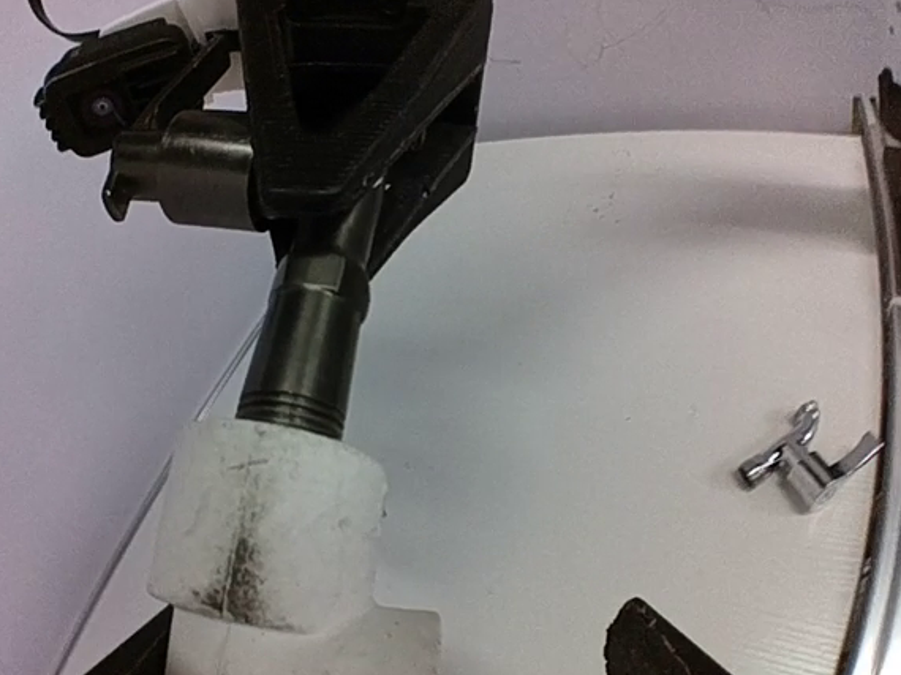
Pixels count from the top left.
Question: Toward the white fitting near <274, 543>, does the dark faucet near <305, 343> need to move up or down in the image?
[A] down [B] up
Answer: A

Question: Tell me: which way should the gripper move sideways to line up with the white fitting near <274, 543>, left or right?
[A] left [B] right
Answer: A

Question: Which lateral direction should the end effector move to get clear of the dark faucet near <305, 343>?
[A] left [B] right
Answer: B

